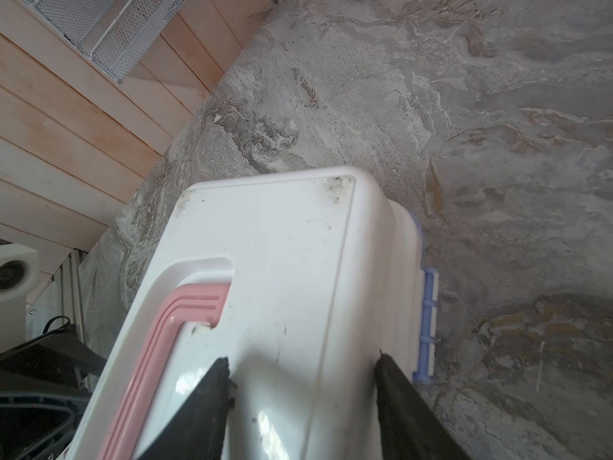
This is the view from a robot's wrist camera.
Nearer to camera: the surface at (566,40), or the surface at (287,356)? the surface at (287,356)
Nearer to camera: the surface at (508,314), or the surface at (355,346)? the surface at (355,346)
Nearer to camera: the surface at (403,435), or the surface at (485,294)? the surface at (403,435)
Quick one: depth of the surface at (395,88)? 29.0 cm
Can you measure the surface at (566,40) to the surface at (508,314)? 22.3 cm
Distance of the surface at (485,294) relative to the surface at (403,435)? 14.2 cm
